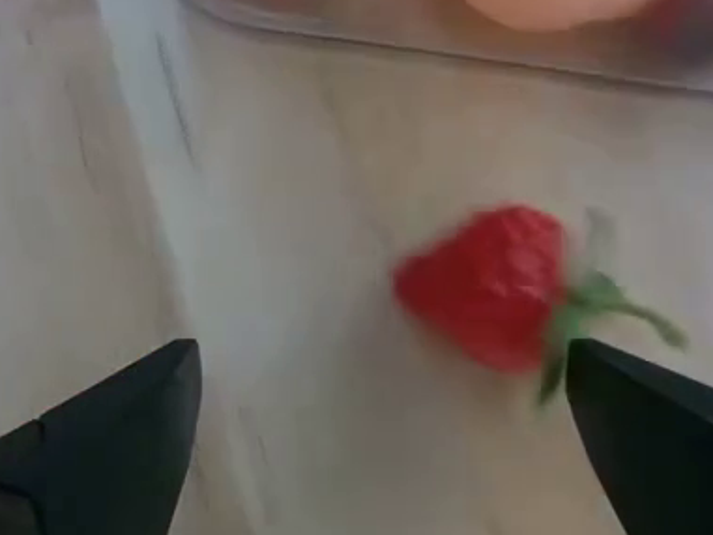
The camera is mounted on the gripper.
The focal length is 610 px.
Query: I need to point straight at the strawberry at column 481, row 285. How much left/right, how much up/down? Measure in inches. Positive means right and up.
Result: [0.5, 0.6]
